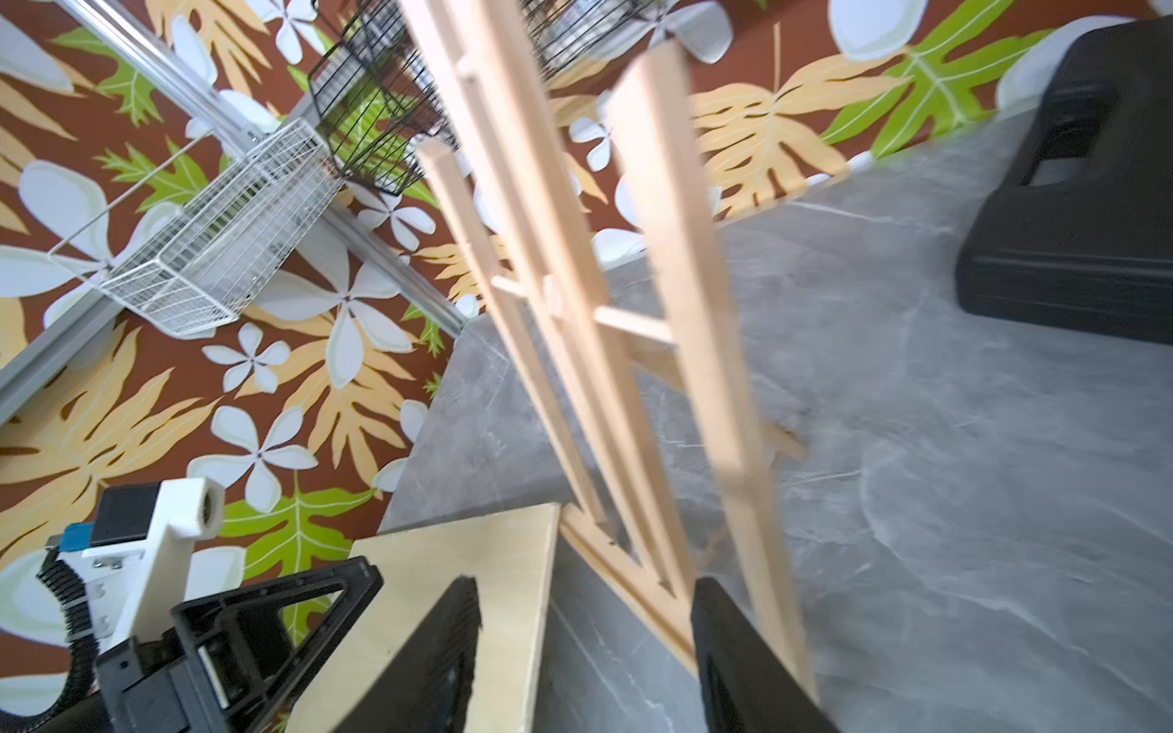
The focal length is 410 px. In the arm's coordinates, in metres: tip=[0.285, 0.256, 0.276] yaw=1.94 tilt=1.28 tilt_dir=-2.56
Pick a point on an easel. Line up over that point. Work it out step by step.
Easel: pixel (478, 52)
Spot straight below the gripper: (826, 712)
Gap right in the image ~ 0.018 m (measured in the arm's xy plane; from this camera angle, the point appears left of the landing spot)
Gap up in the image ~ 0.106 m
Image right, in the arm's axes = (cos(yaw), sin(yaw)) = (cos(1.94), sin(1.94)) = (-0.361, 0.933)
Image up, in the arm's axes = (-sin(yaw), cos(yaw)) = (-0.933, -0.361)
Move = gap right * image right + gap up * image up = 0.018 * (-0.361, 0.933) + 0.106 * (-0.933, -0.361) = (-0.105, -0.021) m
Goal = tip + move = (0.285, 0.256) + (-0.105, -0.021) = (0.180, 0.235) m
Distance to move = sqrt((-0.105)**2 + (-0.021)**2) = 0.107 m
Already lined up (within 0.02 m)? 0.107 >= 0.02, so no
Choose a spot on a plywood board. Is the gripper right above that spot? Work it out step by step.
Plywood board: pixel (498, 548)
Spot straight below the gripper: (826, 712)
Gap right in the image ~ -0.205 m
Gap up in the image ~ 0.104 m
Image right, in the arm's axes = (cos(yaw), sin(yaw)) = (cos(1.94), sin(1.94)) = (-0.361, 0.933)
Image up, in the arm's axes = (-sin(yaw), cos(yaw)) = (-0.933, -0.361)
Move = gap right * image right + gap up * image up = -0.205 * (-0.361, 0.933) + 0.104 * (-0.933, -0.361) = (-0.023, -0.229) m
Goal = tip + move = (0.285, 0.256) + (-0.023, -0.229) = (0.262, 0.027) m
Distance to move = sqrt((-0.023)**2 + (-0.229)**2) = 0.230 m
Lined up (within 0.02 m)? 0.230 >= 0.02, so no
